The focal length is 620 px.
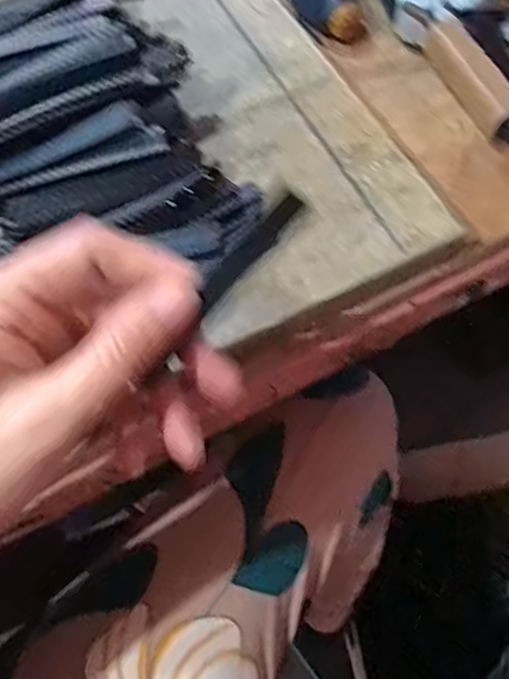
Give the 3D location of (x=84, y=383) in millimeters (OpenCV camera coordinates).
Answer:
(-53, 13, 204)

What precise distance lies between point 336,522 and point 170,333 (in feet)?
0.864

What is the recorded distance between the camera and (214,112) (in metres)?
0.347

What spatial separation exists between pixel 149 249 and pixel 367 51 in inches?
10.23

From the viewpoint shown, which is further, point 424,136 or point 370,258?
point 424,136

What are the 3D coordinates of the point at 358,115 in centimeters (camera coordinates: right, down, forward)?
(5.9, -12.7, 33.8)

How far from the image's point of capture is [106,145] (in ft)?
0.962

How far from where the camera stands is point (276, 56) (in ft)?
1.190

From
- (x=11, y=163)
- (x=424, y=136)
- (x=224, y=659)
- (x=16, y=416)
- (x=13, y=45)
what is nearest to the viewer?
(x=16, y=416)

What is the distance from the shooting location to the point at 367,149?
326 millimetres

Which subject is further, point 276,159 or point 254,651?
point 254,651

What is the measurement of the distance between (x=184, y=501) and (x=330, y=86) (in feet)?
0.900

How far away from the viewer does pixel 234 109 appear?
34.7cm

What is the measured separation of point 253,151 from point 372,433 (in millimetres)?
221

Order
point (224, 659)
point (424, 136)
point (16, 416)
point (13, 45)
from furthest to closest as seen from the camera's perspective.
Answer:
point (224, 659) → point (424, 136) → point (13, 45) → point (16, 416)

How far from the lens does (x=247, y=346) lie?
0.296 meters

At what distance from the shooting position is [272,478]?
0.412 meters

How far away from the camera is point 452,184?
0.339m

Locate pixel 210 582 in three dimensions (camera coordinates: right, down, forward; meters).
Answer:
(-0.025, 0.144, 0.396)

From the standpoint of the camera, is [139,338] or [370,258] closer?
[139,338]

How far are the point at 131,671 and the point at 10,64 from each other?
33.8 cm

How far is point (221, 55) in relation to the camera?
368mm
